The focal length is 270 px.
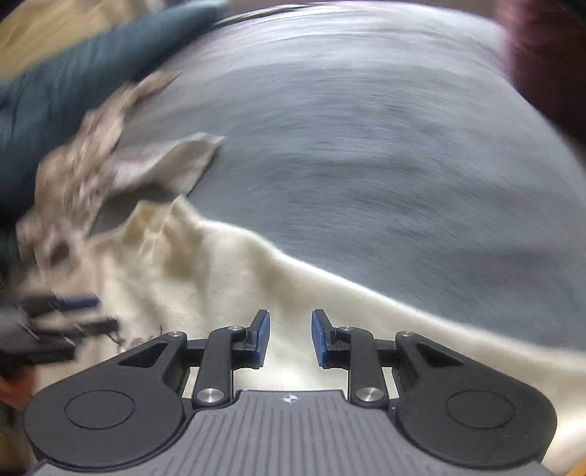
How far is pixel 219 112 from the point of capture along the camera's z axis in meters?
0.40

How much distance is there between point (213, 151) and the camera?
0.36 metres

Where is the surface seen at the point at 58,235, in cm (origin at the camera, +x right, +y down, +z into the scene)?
(-44.5, -2.9, 37.6)

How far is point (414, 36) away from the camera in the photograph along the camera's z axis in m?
0.43

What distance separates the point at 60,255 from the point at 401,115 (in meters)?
0.60

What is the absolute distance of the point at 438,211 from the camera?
24.2 cm

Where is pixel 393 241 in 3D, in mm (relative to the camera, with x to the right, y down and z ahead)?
(93, -8, 241)

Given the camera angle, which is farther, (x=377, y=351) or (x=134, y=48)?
(x=134, y=48)

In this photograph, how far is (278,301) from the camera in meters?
0.24

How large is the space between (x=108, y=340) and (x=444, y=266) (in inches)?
14.61

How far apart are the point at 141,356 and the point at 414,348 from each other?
0.09m

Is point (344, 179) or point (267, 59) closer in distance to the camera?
point (344, 179)

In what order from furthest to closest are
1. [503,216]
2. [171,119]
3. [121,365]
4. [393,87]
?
[171,119] → [393,87] → [503,216] → [121,365]

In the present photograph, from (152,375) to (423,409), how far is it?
2.68 inches

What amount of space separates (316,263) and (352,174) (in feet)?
0.36

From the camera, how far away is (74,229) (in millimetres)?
379

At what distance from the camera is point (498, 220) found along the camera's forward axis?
0.22 metres

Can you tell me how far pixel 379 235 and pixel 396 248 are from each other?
21mm

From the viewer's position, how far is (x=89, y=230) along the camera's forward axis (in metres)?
0.37

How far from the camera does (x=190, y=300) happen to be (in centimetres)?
25.9

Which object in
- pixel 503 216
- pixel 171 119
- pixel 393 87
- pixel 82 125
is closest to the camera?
pixel 503 216

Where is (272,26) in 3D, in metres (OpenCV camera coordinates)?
(-0.058, -0.648, 0.593)
